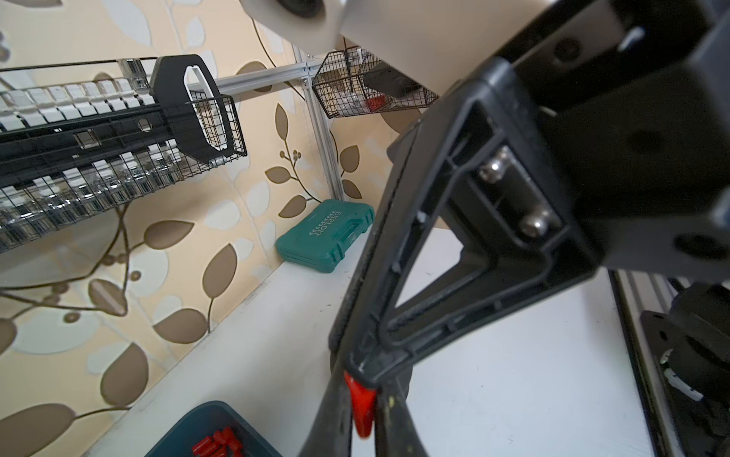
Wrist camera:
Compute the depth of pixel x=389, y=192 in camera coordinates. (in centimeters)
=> 9.4 centimeters
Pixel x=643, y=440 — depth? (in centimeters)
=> 29.3 centimeters
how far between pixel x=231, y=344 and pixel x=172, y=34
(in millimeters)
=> 553 millimeters
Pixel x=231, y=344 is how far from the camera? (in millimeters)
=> 512 millimeters
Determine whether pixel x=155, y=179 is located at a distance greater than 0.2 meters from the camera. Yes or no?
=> Yes
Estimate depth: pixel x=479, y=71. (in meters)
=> 0.067 meters
